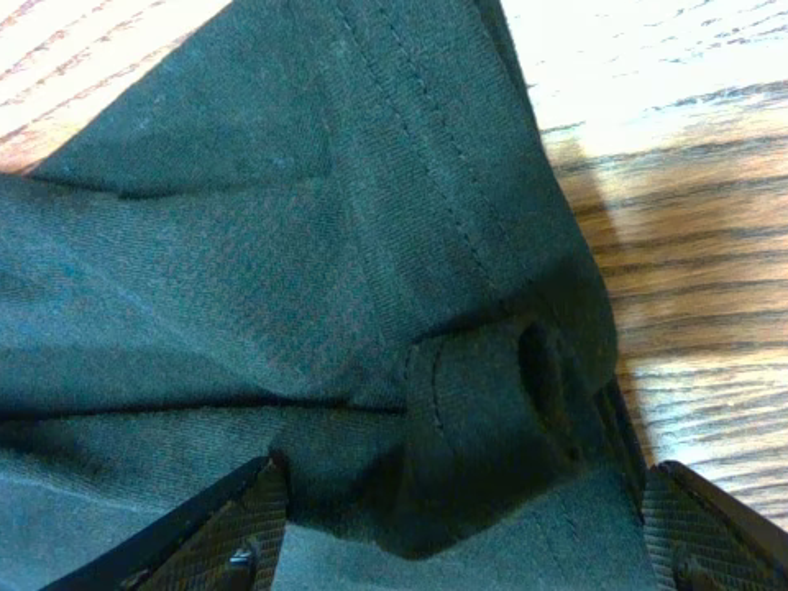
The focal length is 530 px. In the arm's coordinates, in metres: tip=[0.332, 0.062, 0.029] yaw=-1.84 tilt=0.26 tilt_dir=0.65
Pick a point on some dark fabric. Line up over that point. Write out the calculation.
Dark fabric: at (279, 273)
Spot straight below the gripper: (471, 462)
Gap right in the picture ~ -0.049 m
Gap up in the picture ~ 0.030 m
Picture right, in the arm's axes = (cos(yaw), sin(yaw)) = (cos(-1.84), sin(-1.84)) = (-0.266, -0.964)
Picture up, in the arm's axes = (-sin(yaw), cos(yaw)) = (0.964, -0.266)
Move = gap right * picture right + gap up * picture up = -0.049 * (-0.266, -0.964) + 0.030 * (0.964, -0.266) = (0.042, 0.039) m
Target = tip + move = (0.332, 0.062) + (0.042, 0.039) = (0.374, 0.101) m
Length of the move = sqrt(0.042**2 + 0.039**2) = 0.057 m
Already lined up (within 0.02 m)? 0.057 >= 0.02, so no
